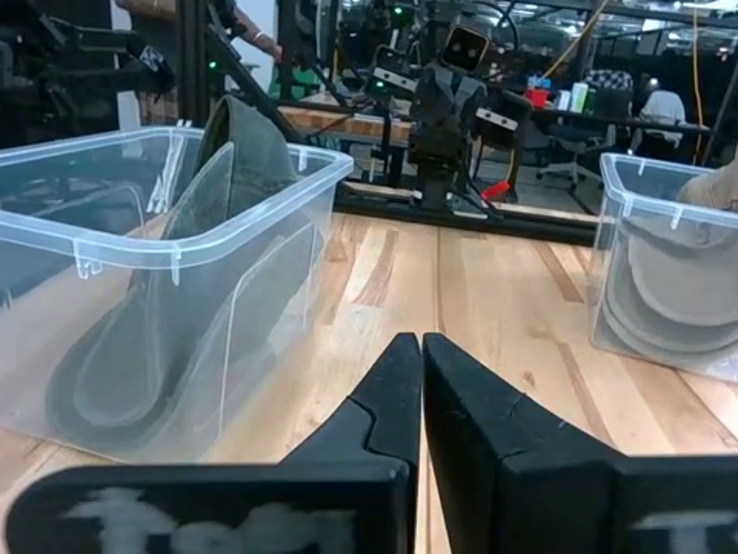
(1) Which one is less deep in the scene, the point at x=595, y=93 or the point at x=156, y=131?
Solution: The point at x=156, y=131.
(2) Which one is less deep in the scene, the point at x=715, y=128 or the point at x=372, y=128?
Solution: The point at x=372, y=128.
(3) Which one is less deep in the scene, the point at x=457, y=86 or the point at x=255, y=459?
Solution: The point at x=255, y=459.
(4) Next, the distance between the point at x=378, y=208 and the point at x=715, y=128.
Solution: 4.836m.
(5) quick q: the point at x=378, y=208 under 1m from the cam?
Solution: Yes.
(6) Say how far the point at x=156, y=131 is from the point at x=457, y=86.
Solution: 0.331m.
